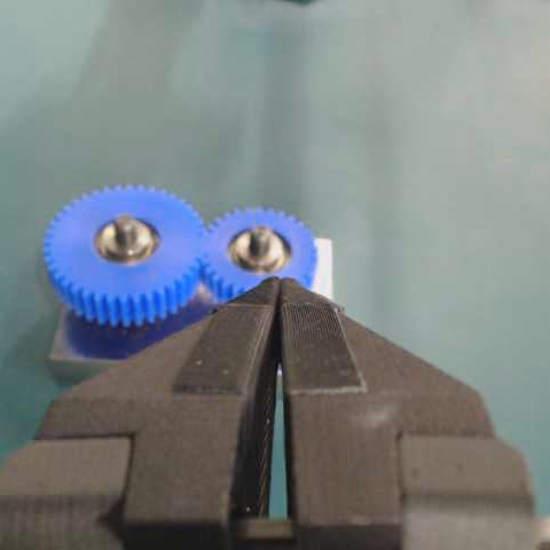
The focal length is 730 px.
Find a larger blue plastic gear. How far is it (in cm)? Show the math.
Location: (108, 292)
Endpoints: (45, 256), (198, 256)
Apparent size = 198 - 45 = 153 px
Real size: about 7.5 cm
Distance from the camera = focal length * real size / apparent size = 730 * 7.5 / 153 = 35.8 cm
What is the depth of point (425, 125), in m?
0.565
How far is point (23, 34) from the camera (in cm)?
59.9
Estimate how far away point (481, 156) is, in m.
0.546
